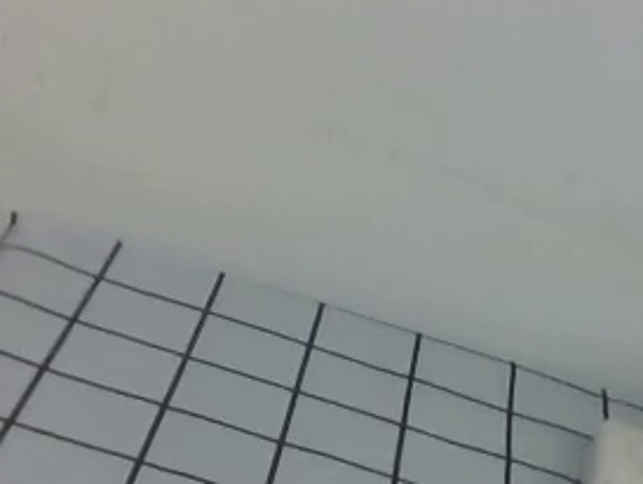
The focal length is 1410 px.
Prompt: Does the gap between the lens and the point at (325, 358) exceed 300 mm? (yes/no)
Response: yes

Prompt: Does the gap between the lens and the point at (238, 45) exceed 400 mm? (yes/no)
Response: yes

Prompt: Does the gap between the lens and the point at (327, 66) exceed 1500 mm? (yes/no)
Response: no

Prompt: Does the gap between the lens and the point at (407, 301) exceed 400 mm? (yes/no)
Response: yes

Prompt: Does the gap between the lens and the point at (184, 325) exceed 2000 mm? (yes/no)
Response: no

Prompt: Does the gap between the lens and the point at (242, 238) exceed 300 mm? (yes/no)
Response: yes

